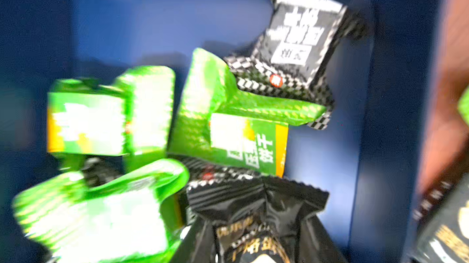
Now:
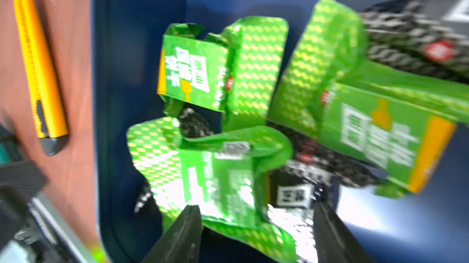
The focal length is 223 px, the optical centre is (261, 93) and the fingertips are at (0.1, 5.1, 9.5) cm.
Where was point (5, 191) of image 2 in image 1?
out of view
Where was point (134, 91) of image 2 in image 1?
[20, 155]
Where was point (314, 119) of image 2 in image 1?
[208, 143]
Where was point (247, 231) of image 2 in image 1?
[159, 256]
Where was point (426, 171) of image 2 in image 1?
[282, 163]
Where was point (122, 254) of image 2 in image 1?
out of view
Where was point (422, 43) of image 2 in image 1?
[267, 76]
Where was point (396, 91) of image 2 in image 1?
[256, 111]
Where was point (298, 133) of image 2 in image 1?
[195, 157]
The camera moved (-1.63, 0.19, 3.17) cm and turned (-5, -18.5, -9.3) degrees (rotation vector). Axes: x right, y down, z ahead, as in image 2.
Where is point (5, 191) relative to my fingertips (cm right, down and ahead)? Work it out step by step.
In image 1: out of view, so can't triangulate
Estimated depth ≈ 7.9 cm
Right of the camera ≈ -9.1 cm
Down from the camera ≈ 3.3 cm
From the fingertips = (right, down, depth) - fingertips = (-9.1, 3.3, 7.9) - (0.1, 5.1, 9.5) = (-9.2, -1.8, -1.6) cm
Would the fingertips close on that exact spot? no
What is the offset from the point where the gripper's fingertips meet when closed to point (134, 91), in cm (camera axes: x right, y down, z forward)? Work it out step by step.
In image 1: (20, 155)
Lens distortion: small
Corrected for the turn = (20, 155) rotated by (5, 18.5, 9.3) degrees = (137, 98)
Disparity in y = 98 - 91 = 7 px, too small to triangulate
Estimated depth ≈ 12.2 cm
Right of the camera = (x - centre x) * depth / focal length = (134 - 261) * 12.2 / 223 = -6.9 cm
Down from the camera = (y - centre y) * depth / focal length = (91 - 93) * 12.2 / 223 = -0.1 cm
From the fingertips = (right, down, depth) - fingertips = (-6.9, -0.1, 12.2) - (0.1, 5.1, 9.5) = (-7.0, -5.2, 2.7) cm
Would the fingertips close on that exact spot? no
